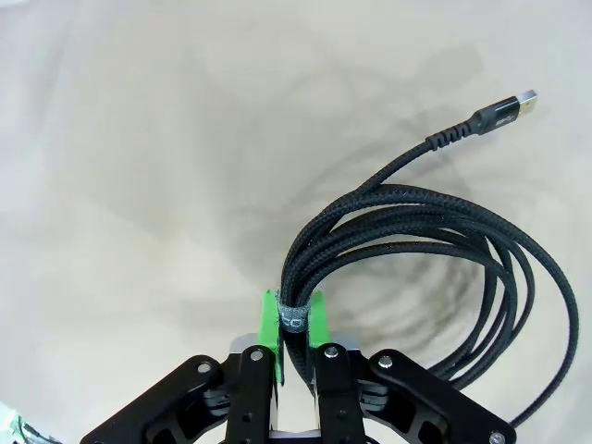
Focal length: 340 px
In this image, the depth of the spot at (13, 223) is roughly 16 cm.
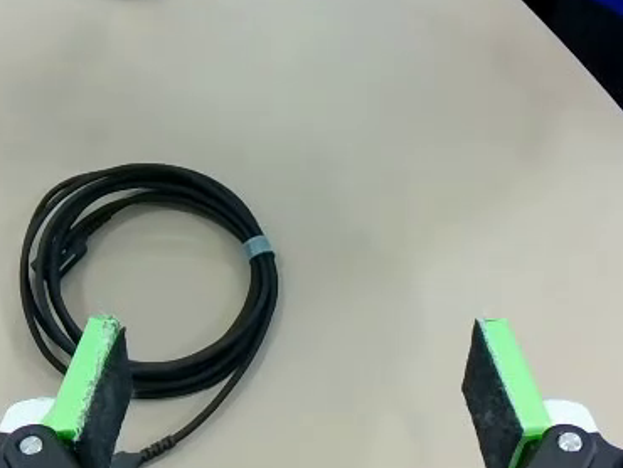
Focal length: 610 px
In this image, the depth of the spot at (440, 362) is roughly 34 cm.
